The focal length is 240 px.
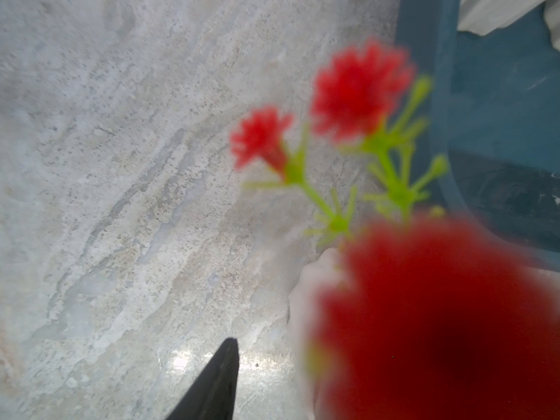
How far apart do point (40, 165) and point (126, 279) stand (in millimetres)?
78

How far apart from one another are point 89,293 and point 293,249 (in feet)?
0.42

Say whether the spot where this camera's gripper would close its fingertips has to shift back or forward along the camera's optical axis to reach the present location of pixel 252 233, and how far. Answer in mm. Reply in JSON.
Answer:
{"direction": "forward", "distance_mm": 62}

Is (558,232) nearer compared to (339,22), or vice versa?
(339,22)

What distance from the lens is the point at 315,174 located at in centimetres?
15.8

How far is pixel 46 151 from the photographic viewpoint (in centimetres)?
14.5

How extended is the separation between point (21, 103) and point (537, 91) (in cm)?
34.5

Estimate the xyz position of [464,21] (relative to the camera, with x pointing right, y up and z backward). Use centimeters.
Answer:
(12.2, 11.7, -15.0)

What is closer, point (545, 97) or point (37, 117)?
point (37, 117)

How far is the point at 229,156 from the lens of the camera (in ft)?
0.50

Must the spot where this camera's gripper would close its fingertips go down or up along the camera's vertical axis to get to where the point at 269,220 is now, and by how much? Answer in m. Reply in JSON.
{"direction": "up", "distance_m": 0.045}

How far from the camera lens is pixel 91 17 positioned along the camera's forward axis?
145 mm

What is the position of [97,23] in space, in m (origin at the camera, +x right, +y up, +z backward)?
(-0.105, 0.102, -0.145)

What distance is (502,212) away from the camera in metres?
0.17

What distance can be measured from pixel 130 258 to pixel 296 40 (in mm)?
167

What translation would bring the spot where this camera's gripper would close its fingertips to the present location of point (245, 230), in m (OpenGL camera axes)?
(-0.028, 0.039, -0.062)

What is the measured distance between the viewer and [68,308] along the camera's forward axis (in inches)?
5.87

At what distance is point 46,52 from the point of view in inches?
5.64

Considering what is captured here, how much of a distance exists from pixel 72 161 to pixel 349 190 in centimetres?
17.1

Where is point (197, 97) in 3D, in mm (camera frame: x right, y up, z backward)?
(-51, 66, -151)

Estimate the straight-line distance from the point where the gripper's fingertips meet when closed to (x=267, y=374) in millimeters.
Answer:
86

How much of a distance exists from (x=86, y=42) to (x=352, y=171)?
0.576 ft

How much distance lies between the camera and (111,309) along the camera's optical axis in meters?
0.15

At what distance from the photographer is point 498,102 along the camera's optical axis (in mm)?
167

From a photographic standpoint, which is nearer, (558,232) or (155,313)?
(155,313)
